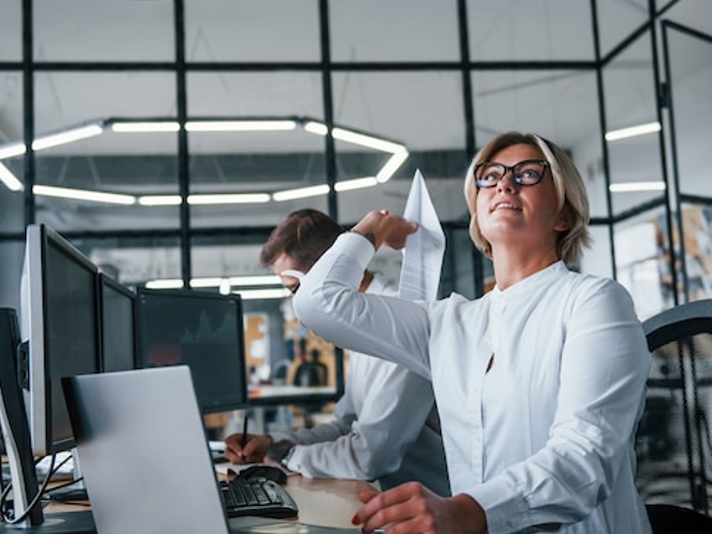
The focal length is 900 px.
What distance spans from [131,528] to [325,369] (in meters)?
3.49

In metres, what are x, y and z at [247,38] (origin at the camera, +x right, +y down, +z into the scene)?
(-0.57, -1.20, 4.72)

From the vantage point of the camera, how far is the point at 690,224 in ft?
17.1

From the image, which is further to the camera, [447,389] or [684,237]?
[684,237]

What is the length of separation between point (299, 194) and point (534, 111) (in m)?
1.34

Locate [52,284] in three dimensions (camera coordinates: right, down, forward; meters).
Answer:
(-0.42, 0.02, 1.24)

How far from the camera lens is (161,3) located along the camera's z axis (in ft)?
15.2

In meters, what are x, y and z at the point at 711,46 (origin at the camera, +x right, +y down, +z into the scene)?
(2.15, -1.34, 5.52)

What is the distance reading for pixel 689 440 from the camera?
158 cm

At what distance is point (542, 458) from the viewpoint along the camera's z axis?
1219 mm

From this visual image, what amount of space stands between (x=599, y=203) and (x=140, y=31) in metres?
2.62

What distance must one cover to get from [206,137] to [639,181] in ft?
7.69

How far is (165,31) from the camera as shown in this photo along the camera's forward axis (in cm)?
464

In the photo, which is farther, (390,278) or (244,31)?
(244,31)

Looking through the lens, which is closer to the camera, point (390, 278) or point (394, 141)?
point (390, 278)

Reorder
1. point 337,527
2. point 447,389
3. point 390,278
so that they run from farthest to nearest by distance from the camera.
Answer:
point 390,278 > point 447,389 > point 337,527

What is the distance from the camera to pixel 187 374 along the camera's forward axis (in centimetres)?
92

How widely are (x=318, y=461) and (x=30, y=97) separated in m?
3.18

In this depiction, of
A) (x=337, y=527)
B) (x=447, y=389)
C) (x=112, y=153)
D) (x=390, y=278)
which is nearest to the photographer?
(x=337, y=527)

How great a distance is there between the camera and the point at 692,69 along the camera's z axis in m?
5.38

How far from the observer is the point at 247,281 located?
4.48m

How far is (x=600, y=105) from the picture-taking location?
4.92 metres

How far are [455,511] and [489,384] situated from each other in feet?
1.40
